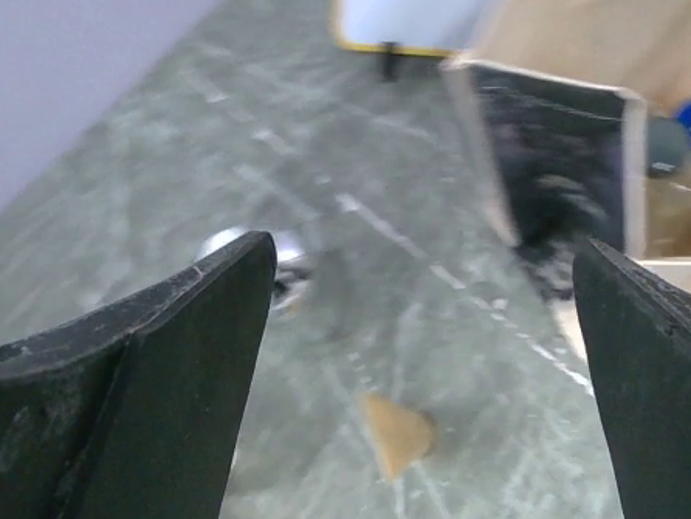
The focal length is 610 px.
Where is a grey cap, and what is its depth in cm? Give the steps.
Location: (668, 140)
Opposite edges: (670, 118), (670, 174)
Size in pixels = 174 - 118 = 56 px
Actual size: about 3.4 cm
Depth = focal length * actual size / size in pixels = 610 * 3.4 / 56 = 37.0 cm
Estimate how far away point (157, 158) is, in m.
0.60
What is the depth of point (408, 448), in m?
0.38
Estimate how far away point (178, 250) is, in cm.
56.1
